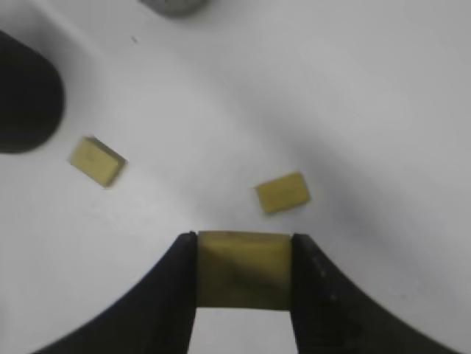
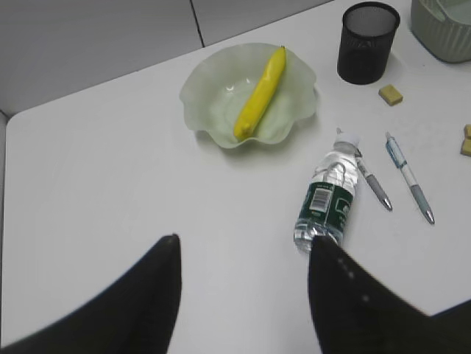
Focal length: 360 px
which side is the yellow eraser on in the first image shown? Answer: Left
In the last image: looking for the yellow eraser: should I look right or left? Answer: Right
